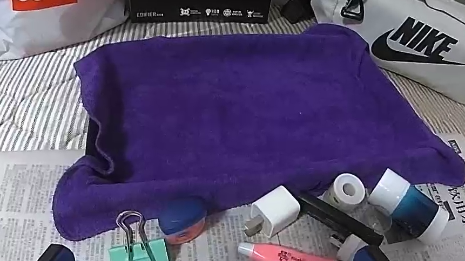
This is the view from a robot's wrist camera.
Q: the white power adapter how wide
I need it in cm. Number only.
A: 3.0
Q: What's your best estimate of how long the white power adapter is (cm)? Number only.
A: 4.6
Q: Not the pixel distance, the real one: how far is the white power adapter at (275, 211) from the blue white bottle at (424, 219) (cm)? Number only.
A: 13.4
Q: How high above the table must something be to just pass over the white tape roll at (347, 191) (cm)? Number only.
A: 3.0
